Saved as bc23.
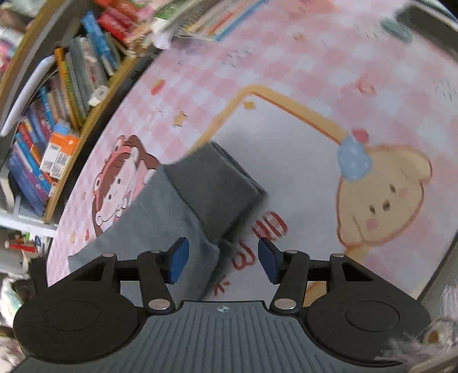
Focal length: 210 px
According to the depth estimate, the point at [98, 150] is 45 cm from the camera.
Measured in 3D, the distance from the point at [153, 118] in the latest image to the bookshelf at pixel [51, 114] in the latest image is 37 cm.
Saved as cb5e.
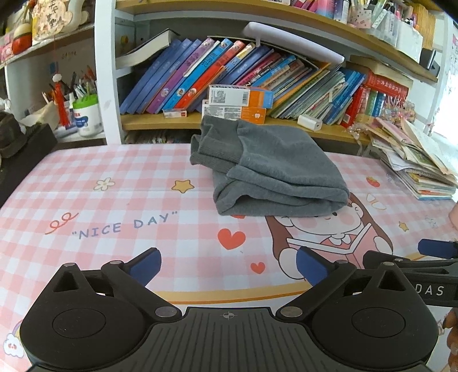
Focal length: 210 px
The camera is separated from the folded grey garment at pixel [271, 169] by 26 cm.
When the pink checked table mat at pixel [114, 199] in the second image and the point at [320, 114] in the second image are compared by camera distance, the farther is the point at [320, 114] in the second image.
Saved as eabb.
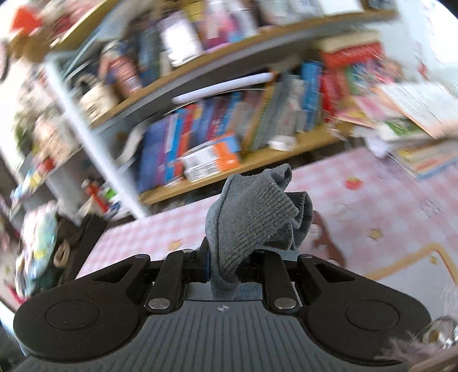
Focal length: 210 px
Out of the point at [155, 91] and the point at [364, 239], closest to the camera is the point at [364, 239].
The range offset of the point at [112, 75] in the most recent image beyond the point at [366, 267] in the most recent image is 23 cm.
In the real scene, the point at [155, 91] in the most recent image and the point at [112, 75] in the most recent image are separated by 14 cm, point to point.
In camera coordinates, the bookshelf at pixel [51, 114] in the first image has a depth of 42 cm.
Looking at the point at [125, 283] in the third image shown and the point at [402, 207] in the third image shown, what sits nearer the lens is the point at [125, 283] in the third image shown.
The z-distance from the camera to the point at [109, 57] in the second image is 31 cm.
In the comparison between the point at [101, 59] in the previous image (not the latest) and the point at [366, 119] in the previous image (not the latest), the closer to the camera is the point at [101, 59] in the previous image (not the latest).
